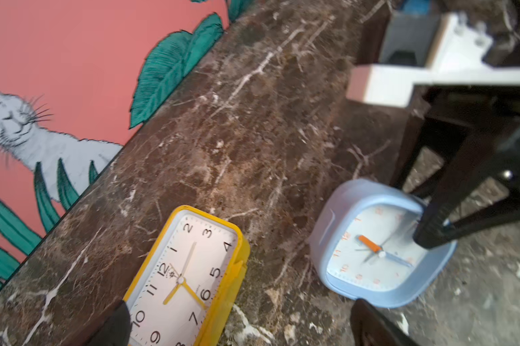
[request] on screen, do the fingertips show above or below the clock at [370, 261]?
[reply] The fingertips appear below the clock at [370, 261] in the picture.
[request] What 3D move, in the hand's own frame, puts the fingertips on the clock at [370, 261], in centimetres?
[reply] Move the gripper 10.9 centimetres right, 5.0 centimetres down and 7.6 centimetres forward.
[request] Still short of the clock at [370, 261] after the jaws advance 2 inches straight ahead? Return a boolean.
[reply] true
